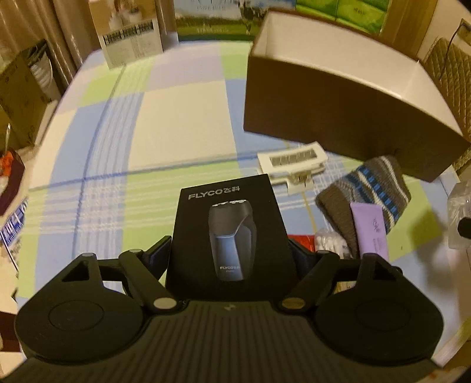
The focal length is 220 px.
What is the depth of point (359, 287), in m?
0.061
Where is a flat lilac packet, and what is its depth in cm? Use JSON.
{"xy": [372, 228], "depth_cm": 19.2}
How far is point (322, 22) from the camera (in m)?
0.303
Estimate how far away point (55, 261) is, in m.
0.202
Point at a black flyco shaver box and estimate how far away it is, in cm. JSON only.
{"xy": [227, 232], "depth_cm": 12.8}
